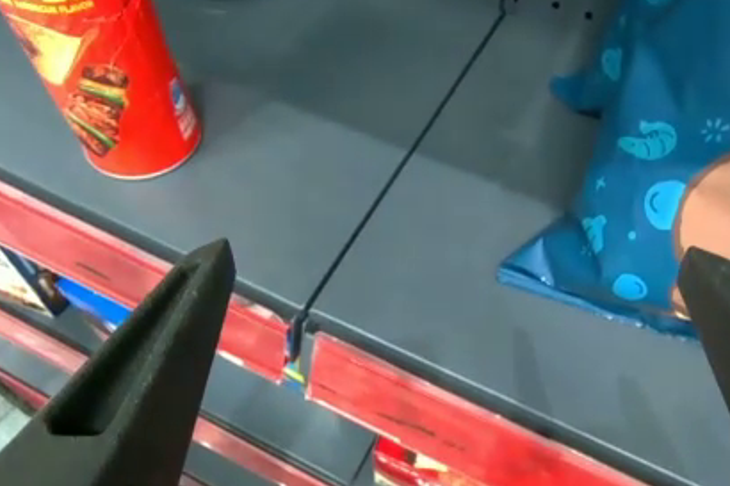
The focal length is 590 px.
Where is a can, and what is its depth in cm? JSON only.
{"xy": [75, 2], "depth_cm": 25.3}
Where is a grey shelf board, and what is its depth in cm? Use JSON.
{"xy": [324, 45], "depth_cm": 40.4}
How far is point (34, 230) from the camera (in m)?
0.334
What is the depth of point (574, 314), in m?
0.304
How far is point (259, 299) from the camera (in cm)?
30.3
